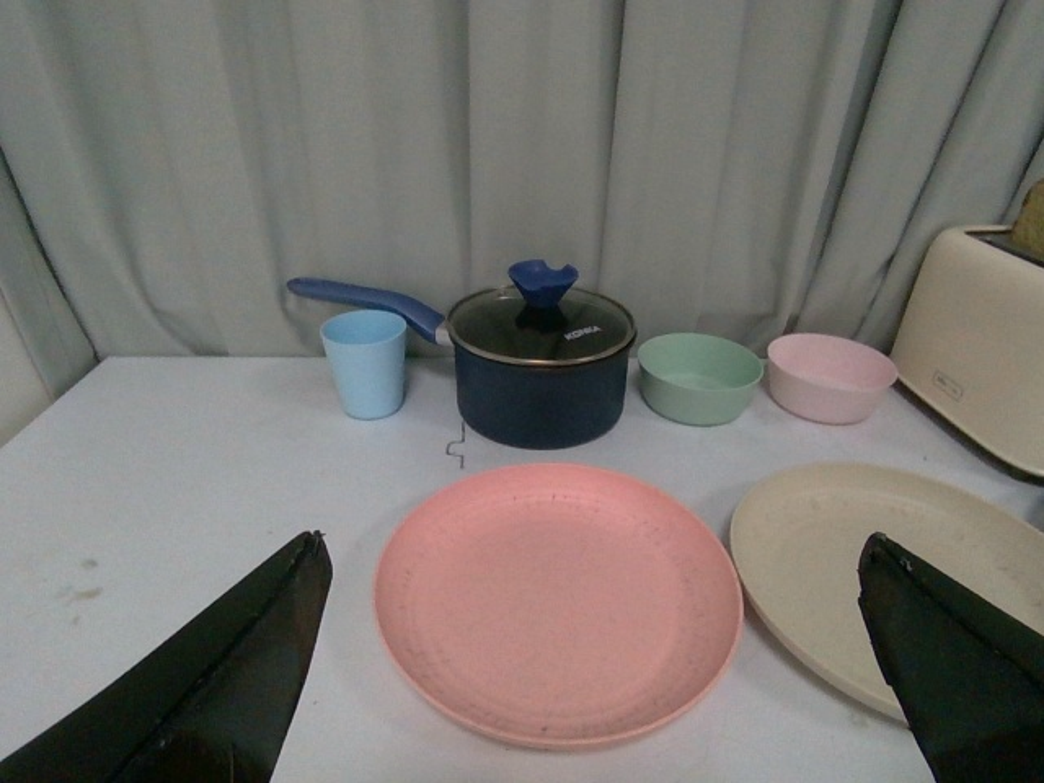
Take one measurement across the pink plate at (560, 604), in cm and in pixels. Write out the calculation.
Physical span: about 22.0 cm
Edge pixels: (376, 606), (741, 606)
Span in the image = 741 - 376 = 365 px
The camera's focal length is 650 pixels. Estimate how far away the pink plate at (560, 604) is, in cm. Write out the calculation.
Distance = focal length * physical span / span in the image = 650 * 22.0 / 365 = 39.2 cm
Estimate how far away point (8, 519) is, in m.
0.489
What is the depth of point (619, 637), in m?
0.405
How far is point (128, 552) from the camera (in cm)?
46.1
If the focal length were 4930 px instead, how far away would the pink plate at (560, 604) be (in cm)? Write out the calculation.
Distance = focal length * physical span / span in the image = 4930 * 22.0 / 365 = 297.2 cm
